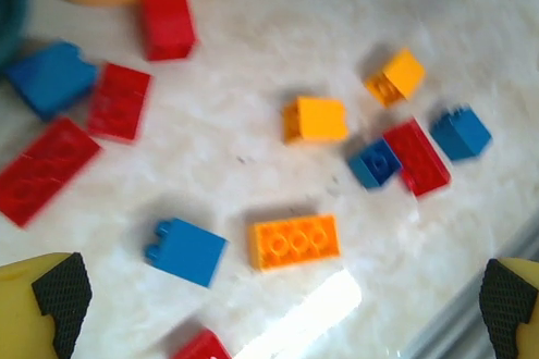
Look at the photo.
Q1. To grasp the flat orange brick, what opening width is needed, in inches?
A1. 1.4 inches.

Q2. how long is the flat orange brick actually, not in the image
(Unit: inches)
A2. 2.7 inches.

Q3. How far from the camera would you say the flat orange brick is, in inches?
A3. 12.1 inches.

